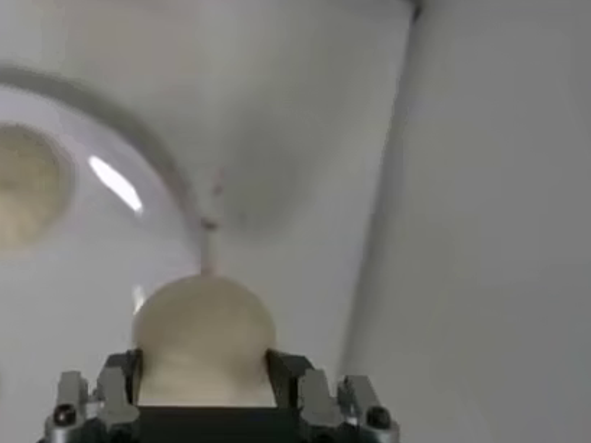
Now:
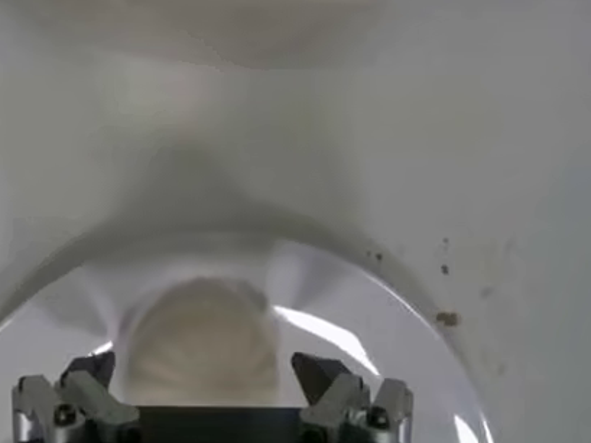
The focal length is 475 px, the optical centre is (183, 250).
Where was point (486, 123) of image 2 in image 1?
[241, 144]
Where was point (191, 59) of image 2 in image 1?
[56, 24]
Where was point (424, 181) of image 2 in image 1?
[185, 164]
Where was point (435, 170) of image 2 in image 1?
[196, 161]
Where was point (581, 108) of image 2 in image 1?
[307, 161]
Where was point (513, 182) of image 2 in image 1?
[245, 189]
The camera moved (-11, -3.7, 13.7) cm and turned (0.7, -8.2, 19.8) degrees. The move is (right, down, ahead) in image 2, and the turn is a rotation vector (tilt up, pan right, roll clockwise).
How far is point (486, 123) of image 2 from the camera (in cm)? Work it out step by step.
Same point in image 1: (241, 144)
Lens distortion: small
Without the rotation = (241, 144) rotated by (-0.7, 8.2, -19.8) degrees = (270, 122)
Parallax in x = 270 - 486 = -216 px
Pixels from centre = 270 - 183 = 87 px
Depth = (focal length * move right - pixels from centre * move ahead) / parallax = (475 * (-11) - 87 * 13.7) / (-216) = (-5225 - 1191.9) / (-216) = -6416.9 / (-216) = 29.7 cm
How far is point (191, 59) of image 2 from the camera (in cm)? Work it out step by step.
Same point in image 1: (56, 24)
Lens distortion: small
Without the rotation = (56, 24) rotated by (-0.7, 8.2, -19.8) degrees = (61, 82)
Parallax in x = 61 - 191 = -130 px
Pixels from centre = 61 - 183 = -122 px
Depth = (focal length * move right - pixels from centre * move ahead) / parallax = (475 * (-11) - (-122) * 13.7) / (-130) = (-5225 - (-1671.4)) / (-130) = -3553.6 / (-130) = 27.3 cm
